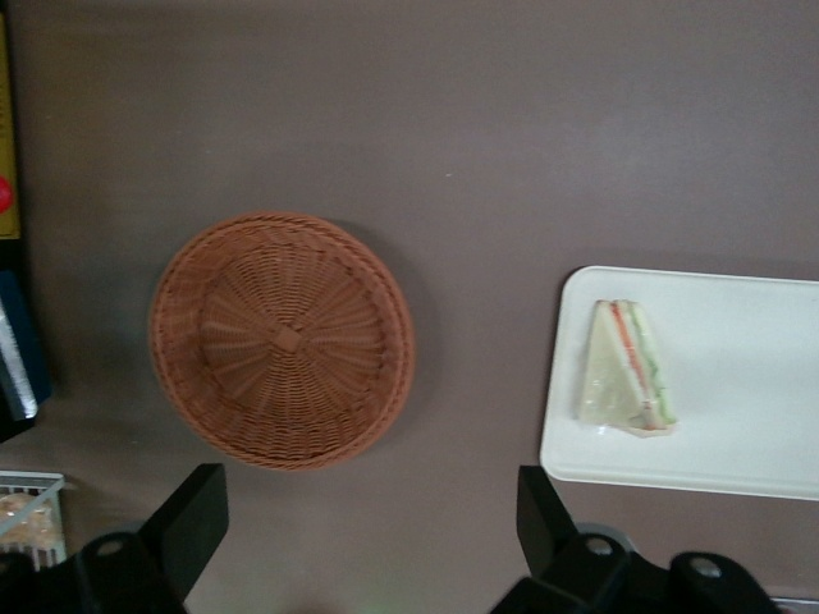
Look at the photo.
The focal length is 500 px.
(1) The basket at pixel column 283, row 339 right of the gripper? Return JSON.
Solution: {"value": false}
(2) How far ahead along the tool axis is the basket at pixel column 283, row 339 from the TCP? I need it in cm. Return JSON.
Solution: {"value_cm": 41.2}
